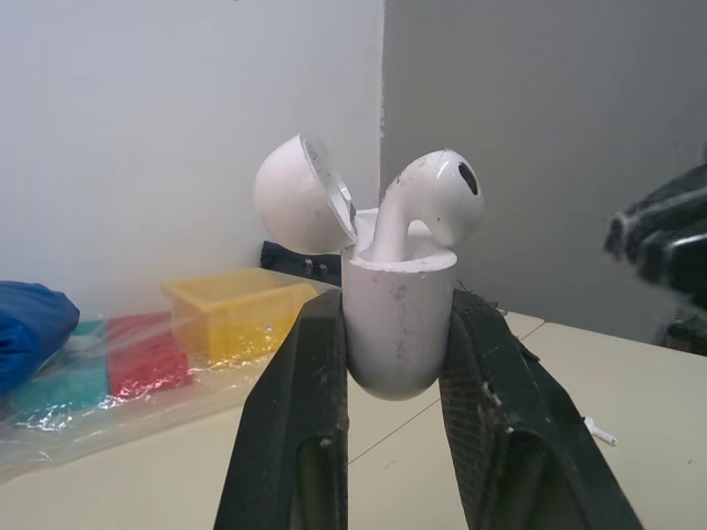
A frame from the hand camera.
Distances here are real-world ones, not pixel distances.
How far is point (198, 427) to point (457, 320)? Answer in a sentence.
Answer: The distance of point (198, 427) from point (457, 320) is about 34.6 cm.
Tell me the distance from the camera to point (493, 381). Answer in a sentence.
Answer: Along the camera's viewing axis, point (493, 381) is 6.3 cm out.
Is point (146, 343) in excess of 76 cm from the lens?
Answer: No.
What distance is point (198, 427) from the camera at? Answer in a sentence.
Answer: Relative to the camera, point (198, 427) sits at a depth of 36.2 cm.
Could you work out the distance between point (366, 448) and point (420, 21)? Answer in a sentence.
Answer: The distance of point (366, 448) from point (420, 21) is about 83.2 cm.
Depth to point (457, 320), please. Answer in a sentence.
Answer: The image puts point (457, 320) at a depth of 7.7 cm.
